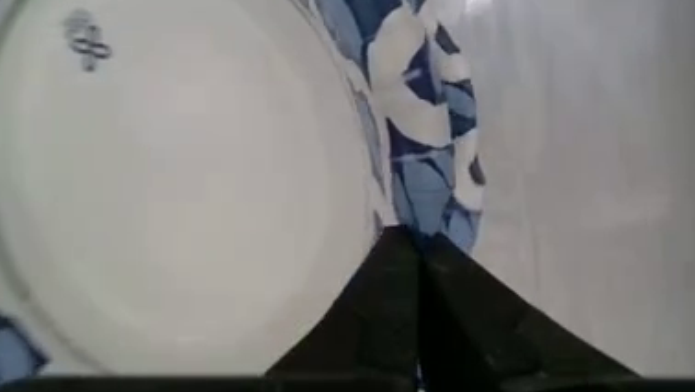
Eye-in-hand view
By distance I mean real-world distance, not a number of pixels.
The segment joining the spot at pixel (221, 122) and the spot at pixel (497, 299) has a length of one hundred seven millimetres.
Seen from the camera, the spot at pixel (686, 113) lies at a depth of one hundred ninety-six millimetres.
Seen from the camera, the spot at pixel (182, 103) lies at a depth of one hundred sixty-three millimetres.
